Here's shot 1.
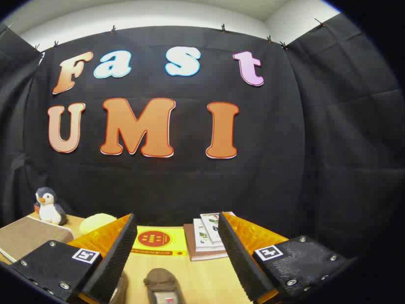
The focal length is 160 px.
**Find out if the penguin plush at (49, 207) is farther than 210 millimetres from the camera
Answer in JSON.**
{"value": true}

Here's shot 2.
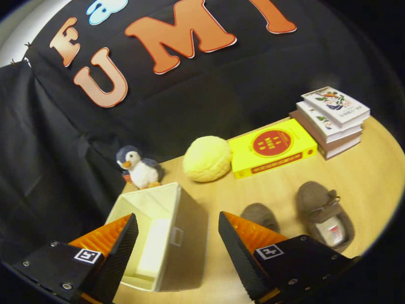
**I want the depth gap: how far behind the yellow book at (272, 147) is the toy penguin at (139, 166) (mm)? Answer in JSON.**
{"value_mm": 108}

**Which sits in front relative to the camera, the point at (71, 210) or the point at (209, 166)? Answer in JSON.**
{"value": "point at (209, 166)"}

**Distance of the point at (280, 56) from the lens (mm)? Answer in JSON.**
{"value_mm": 491}

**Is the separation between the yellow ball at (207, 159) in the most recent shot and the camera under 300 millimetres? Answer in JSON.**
{"value": false}

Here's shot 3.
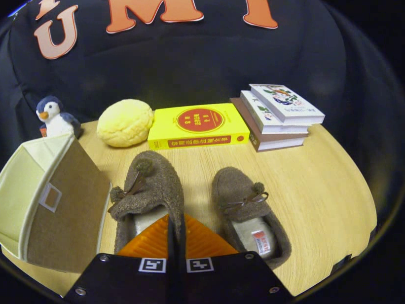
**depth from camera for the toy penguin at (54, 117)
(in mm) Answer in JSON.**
{"value_mm": 361}

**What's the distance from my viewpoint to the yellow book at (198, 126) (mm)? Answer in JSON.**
{"value_mm": 436}

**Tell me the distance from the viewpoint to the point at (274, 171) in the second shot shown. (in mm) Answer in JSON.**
{"value_mm": 444}

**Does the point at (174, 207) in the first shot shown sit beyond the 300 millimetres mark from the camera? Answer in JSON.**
{"value": true}

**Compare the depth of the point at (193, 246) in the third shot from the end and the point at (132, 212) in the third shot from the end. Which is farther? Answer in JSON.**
{"value": "point at (132, 212) in the third shot from the end"}

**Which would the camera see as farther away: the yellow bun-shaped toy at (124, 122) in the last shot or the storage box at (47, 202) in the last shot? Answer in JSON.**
{"value": "yellow bun-shaped toy"}

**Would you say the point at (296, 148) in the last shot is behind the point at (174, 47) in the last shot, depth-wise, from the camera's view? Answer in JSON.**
{"value": false}

